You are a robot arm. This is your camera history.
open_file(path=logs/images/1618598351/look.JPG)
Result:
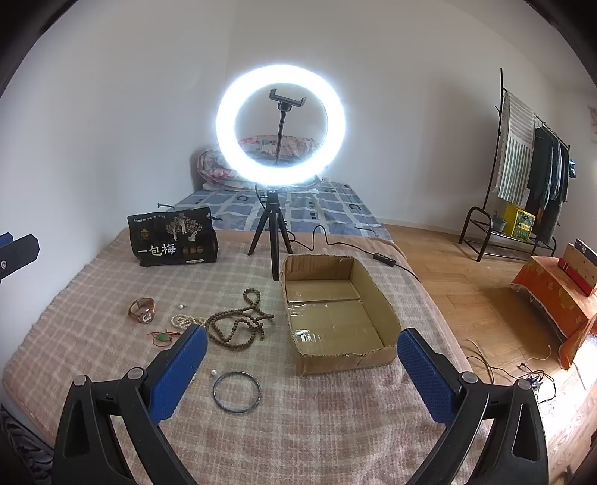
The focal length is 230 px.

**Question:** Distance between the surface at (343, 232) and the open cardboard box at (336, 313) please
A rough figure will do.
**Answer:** 451 millimeters

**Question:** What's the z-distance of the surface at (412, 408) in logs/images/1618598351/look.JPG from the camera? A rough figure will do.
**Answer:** 253 millimeters

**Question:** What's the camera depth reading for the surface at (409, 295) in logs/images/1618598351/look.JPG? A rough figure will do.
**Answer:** 493 millimeters

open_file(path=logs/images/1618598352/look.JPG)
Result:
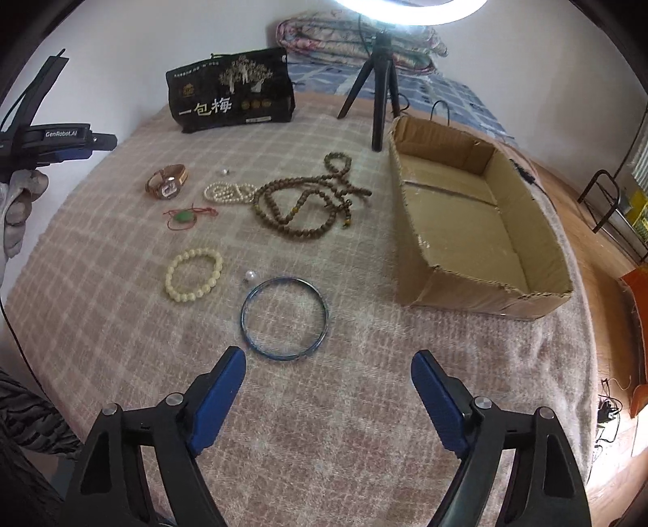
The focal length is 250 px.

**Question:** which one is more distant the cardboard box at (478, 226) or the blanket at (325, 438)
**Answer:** the cardboard box

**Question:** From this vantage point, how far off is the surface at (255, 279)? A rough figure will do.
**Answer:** 207 millimeters

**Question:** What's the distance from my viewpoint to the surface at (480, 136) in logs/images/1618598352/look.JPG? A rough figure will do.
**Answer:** 419 millimeters

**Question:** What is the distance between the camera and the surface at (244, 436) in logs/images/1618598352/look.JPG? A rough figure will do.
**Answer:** 144 millimeters

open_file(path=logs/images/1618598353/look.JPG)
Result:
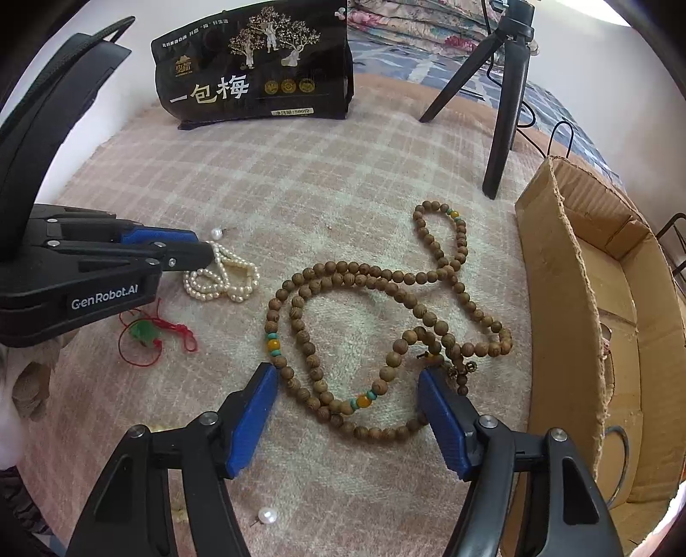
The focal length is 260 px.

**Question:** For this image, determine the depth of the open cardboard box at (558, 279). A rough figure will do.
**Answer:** 104 millimeters

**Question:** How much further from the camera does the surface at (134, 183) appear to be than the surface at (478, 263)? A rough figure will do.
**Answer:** 36 millimeters

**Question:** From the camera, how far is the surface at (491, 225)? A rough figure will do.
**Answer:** 170 millimeters

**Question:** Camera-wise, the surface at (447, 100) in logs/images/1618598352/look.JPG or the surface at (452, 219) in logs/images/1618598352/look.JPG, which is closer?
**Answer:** the surface at (452, 219) in logs/images/1618598352/look.JPG

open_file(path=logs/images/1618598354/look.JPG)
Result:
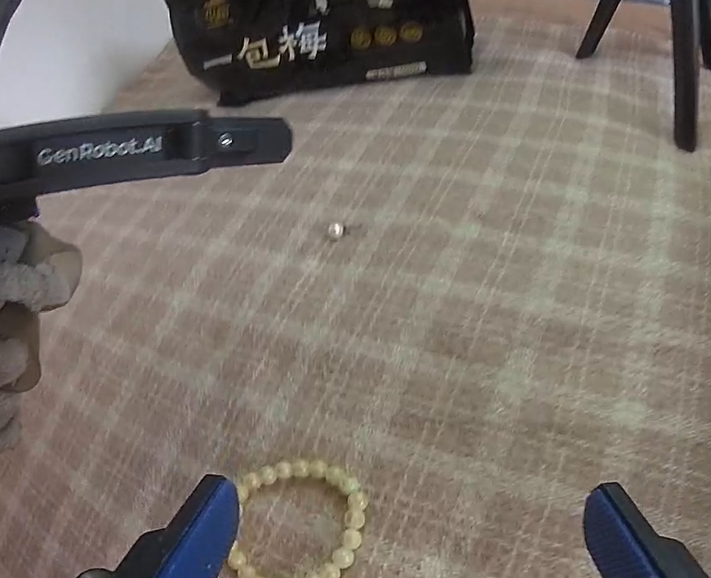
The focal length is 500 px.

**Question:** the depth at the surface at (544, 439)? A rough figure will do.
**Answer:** 171 millimeters

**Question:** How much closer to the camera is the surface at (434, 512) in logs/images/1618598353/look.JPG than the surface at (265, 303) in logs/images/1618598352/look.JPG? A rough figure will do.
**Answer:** 106 millimeters

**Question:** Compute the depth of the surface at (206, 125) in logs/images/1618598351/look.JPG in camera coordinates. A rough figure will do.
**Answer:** 1226 millimeters

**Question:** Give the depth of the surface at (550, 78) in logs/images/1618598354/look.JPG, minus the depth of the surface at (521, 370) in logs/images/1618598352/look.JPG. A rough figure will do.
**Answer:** 160 millimeters

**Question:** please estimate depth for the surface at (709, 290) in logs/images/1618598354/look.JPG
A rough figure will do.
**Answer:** 187 millimeters

